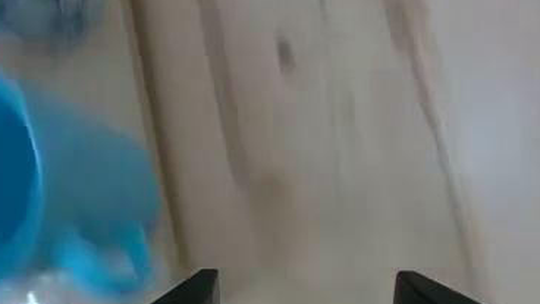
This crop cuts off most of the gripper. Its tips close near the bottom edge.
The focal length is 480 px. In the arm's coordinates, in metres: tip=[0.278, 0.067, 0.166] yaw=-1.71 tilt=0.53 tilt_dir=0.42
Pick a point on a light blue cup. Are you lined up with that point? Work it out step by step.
Light blue cup: pixel (8, 188)
Going straight down, the gripper lands at: (373, 268)
Offset right in the image ≈ -0.159 m
Offset up in the image ≈ 0.039 m
Image right, in the arm's axes = (cos(yaw), sin(yaw)) = (cos(-1.71), sin(-1.71)) = (-0.139, -0.990)
Image up, in the arm's axes = (-sin(yaw), cos(yaw)) = (0.990, -0.139)
Move = offset right * image right + offset up * image up = -0.159 * (-0.139, -0.990) + 0.039 * (0.990, -0.139) = (0.061, 0.152) m
Target = tip + move = (0.278, 0.067) + (0.061, 0.152) = (0.339, 0.219) m
Distance to move = sqrt(0.061^2 + 0.152^2) = 0.164 m
Lined up (within 0.02 m)? 0.164 >= 0.02, so no
